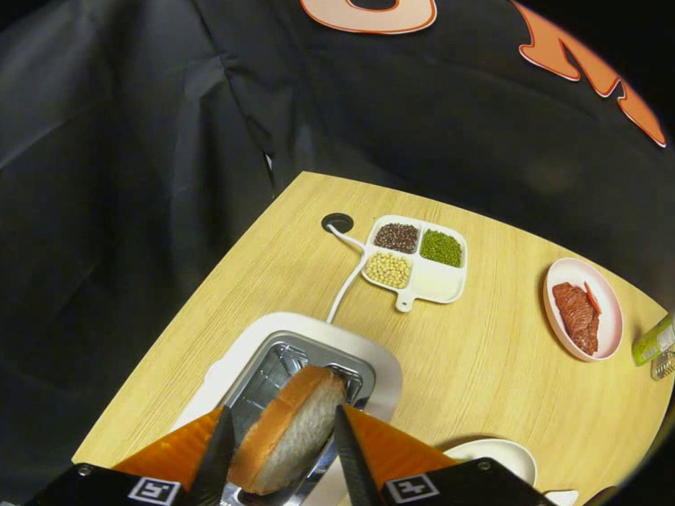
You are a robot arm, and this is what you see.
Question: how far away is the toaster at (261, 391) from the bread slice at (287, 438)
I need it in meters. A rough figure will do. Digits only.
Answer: 0.07

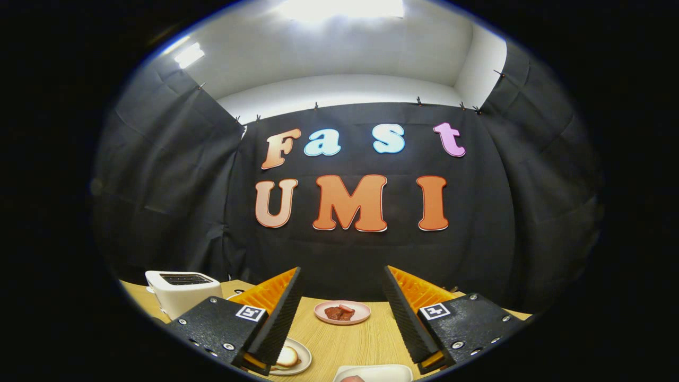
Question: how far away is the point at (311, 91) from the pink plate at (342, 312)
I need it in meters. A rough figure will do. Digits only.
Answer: 2.31

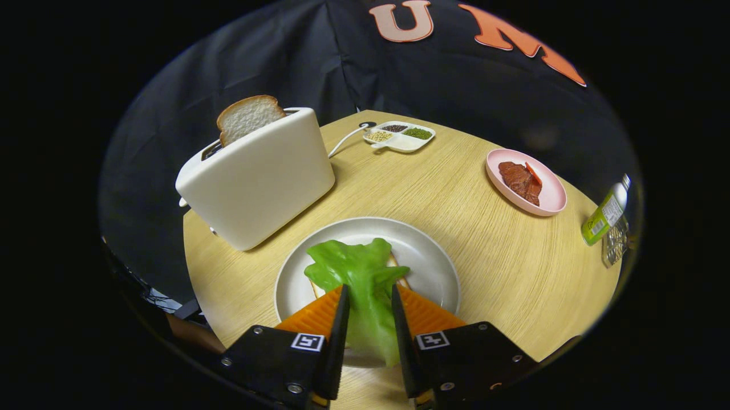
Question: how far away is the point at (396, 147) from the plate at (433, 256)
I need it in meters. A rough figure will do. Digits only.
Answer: 0.27

